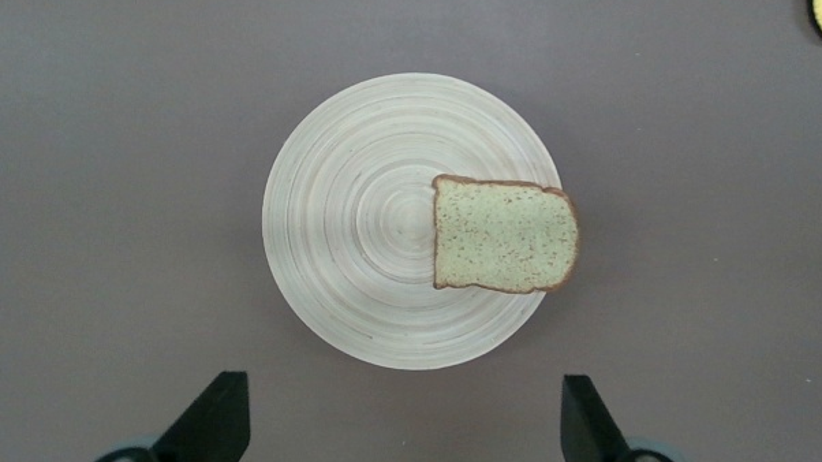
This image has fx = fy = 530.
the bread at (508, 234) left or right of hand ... right
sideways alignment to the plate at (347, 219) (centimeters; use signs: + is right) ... -9
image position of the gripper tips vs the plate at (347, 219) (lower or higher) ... lower
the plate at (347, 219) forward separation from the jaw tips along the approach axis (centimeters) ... 39
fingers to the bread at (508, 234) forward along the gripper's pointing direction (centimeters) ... 35
